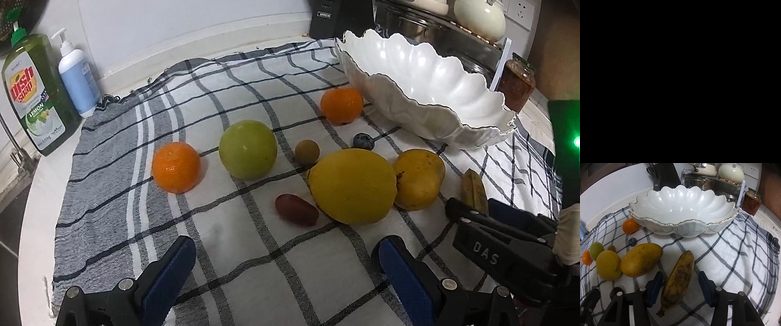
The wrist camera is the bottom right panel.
Q1. Depth of pixel <613, 272> from the viewer? Measure in metres. A rough figure will do.
A1. Approximately 0.09 meters.

Q2. which is deeper the white scalloped bowl located at <683, 224> or the checked cloth located at <739, 259>
A2. The checked cloth lies farther out.

Q3. Estimate how far from the lens the spotted yellow banana located at <683, 266> is. Measure in metres. A rough figure will do.
A3. Roughly 0.11 meters from the viewpoint.

Q4. how far the white scalloped bowl located at <683, 224> from the checked cloth located at <739, 259>
Measure in metres. A rough figure will do.
A4. Looks like 0.14 meters.

Q5. Of pixel <642, 228> and the mango located at <641, 259>, which has the smaller depth?
A5. The mango located at <641, 259> is nearer.

Q6. Depth-wise, pixel <656, 230> or pixel <676, 215>: which comes first?
A6. Pixel <656, 230>, by the look of it.

Q7. Measure how far pixel <642, 228> and the mango located at <641, 259> are from each other. Measure in metres. A rough figure will do.
A7. Estimated: 0.13 meters.

Q8. how much deeper in the frame is pixel <697, 183> than pixel <631, 229>
Measure in metres. A rough figure will do.
A8. The gap is 0.22 meters.

